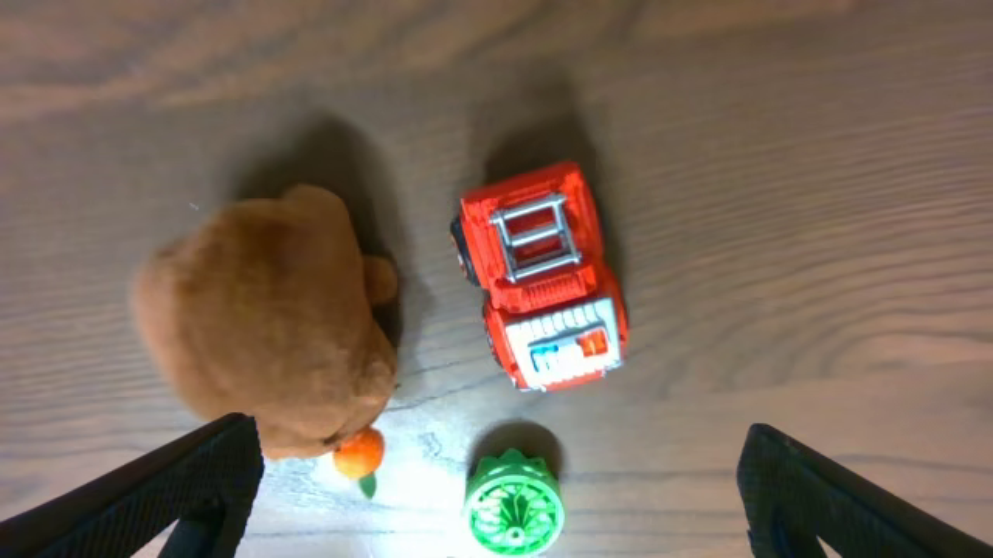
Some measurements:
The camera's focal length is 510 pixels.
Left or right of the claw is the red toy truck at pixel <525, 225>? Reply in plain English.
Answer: Aligning the TCP with the red toy truck at pixel <525, 225> requires a shift to the right.
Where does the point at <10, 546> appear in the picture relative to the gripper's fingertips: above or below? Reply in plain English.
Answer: The point at <10, 546> appears below the gripper's fingertips in the picture.
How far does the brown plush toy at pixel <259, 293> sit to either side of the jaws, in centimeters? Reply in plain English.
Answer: The horizontal offset in the image from the tool tip to the brown plush toy at pixel <259, 293> is 8.0 centimeters left.
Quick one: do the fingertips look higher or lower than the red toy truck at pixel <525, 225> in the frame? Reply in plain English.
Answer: In the frame, the fingertips appear lower than the red toy truck at pixel <525, 225>.
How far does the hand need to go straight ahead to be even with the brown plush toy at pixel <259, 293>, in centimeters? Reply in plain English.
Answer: The fingertips would draw level with the brown plush toy at pixel <259, 293> after a forward move of 8.1 centimeters.
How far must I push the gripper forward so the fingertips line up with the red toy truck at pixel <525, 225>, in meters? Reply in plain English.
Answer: Only counting the approach direction, the red toy truck at pixel <525, 225> is forward of the fingertip plane by 0.107 meters.
